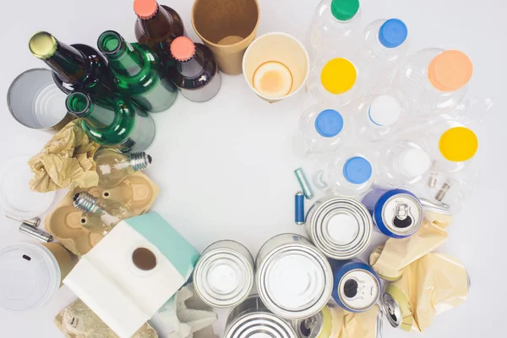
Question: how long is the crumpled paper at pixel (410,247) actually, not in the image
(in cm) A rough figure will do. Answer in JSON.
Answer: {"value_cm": 13}

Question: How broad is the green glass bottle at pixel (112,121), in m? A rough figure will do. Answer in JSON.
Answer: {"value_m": 0.06}

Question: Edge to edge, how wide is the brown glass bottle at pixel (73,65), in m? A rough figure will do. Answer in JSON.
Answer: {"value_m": 0.06}

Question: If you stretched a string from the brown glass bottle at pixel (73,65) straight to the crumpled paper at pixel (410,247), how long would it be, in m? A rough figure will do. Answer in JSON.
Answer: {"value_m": 0.49}

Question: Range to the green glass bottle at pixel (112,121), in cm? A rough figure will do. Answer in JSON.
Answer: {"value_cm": 55}

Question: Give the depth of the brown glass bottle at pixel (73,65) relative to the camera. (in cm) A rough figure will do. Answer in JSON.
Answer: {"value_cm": 51}

